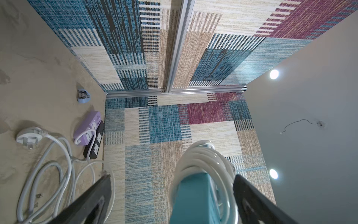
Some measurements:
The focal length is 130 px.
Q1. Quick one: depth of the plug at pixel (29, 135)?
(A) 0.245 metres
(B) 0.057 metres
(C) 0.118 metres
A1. (A) 0.245 metres

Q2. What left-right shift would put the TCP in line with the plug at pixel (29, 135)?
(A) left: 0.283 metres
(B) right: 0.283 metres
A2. (A) left: 0.283 metres

